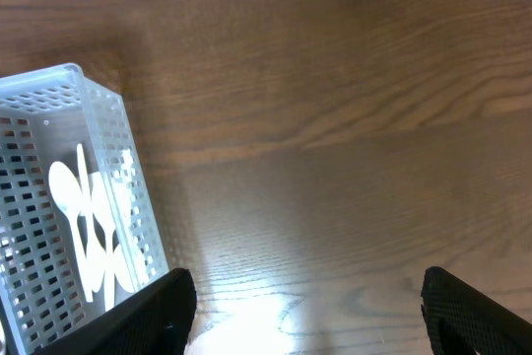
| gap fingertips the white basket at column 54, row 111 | 402 millimeters |
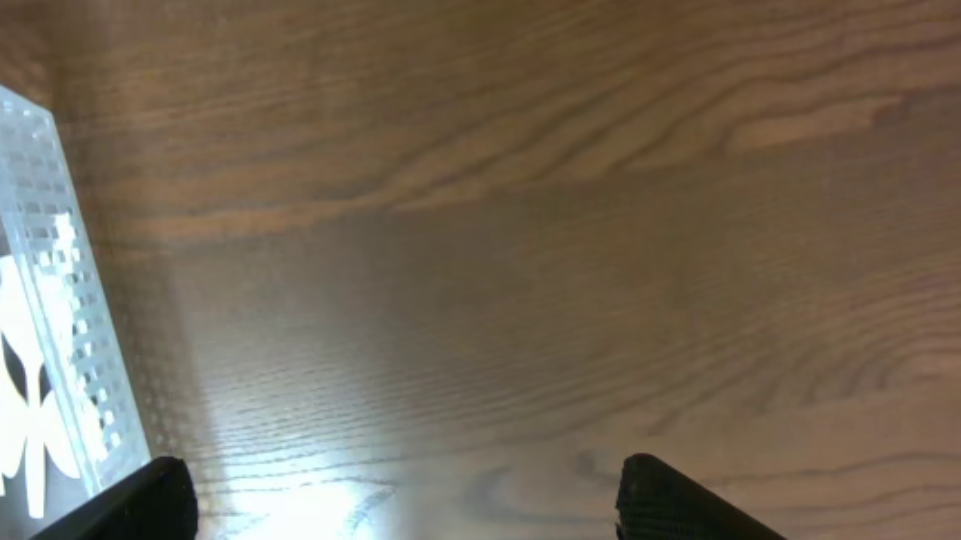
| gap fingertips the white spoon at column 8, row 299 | 353 millimeters |
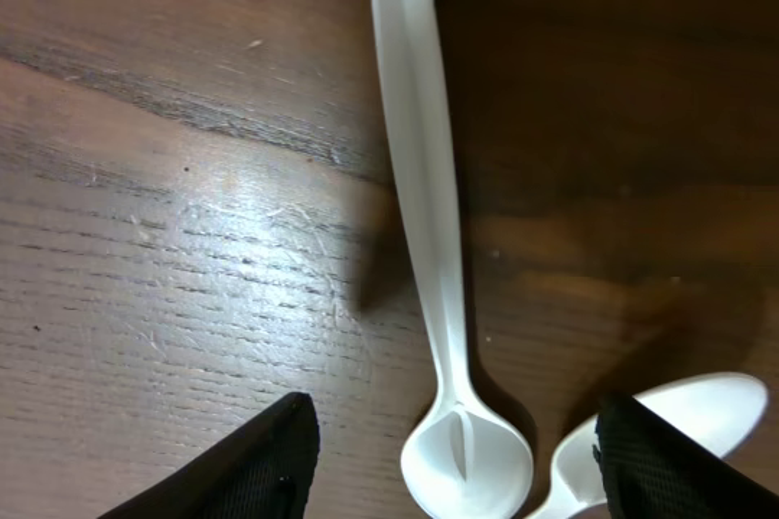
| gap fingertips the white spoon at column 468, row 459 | 43 millimeters |
